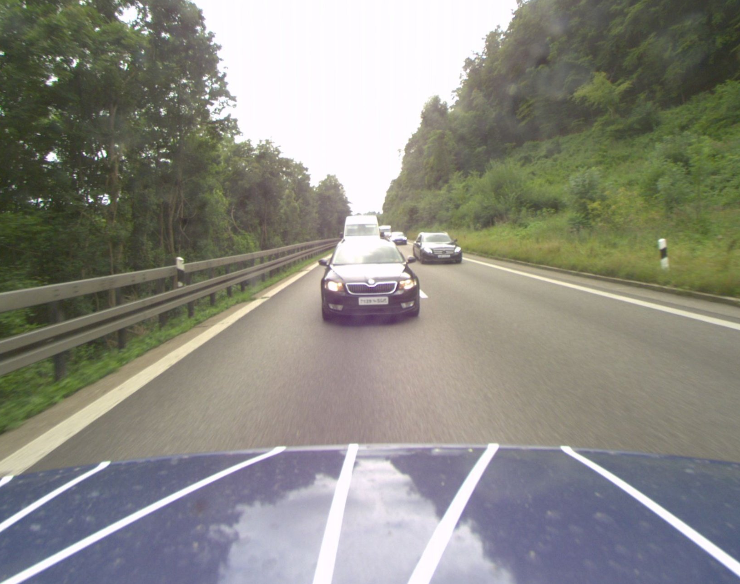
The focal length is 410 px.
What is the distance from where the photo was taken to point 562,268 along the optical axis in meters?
14.2

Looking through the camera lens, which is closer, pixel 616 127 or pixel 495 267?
pixel 495 267

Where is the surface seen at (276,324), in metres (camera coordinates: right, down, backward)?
(-1.83, 0.59, -8.10)

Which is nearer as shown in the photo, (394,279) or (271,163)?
(394,279)

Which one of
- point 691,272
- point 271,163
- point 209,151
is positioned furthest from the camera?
point 271,163

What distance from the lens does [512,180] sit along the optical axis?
43037 mm

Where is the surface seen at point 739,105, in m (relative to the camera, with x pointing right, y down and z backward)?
(41.47, -21.06, -45.96)

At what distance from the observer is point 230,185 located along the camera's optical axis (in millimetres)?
29914

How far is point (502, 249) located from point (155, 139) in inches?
689

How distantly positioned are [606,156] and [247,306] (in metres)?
56.0

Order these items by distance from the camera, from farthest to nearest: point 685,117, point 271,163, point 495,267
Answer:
point 685,117 → point 271,163 → point 495,267

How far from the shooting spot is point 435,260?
22.2m

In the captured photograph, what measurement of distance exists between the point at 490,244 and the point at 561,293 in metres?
15.3

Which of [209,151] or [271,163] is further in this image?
[271,163]

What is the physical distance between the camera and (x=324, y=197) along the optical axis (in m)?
73.1

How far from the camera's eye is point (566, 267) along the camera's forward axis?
45.9 ft

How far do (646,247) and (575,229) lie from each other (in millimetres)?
7584

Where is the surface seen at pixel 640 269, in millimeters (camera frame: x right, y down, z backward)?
(6723, -604, -10637)

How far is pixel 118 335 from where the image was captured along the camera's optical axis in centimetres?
564

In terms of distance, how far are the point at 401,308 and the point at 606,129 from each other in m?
63.8

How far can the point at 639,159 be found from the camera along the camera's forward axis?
49.5 metres

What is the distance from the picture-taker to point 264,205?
118 ft

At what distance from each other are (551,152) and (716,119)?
20.6 metres
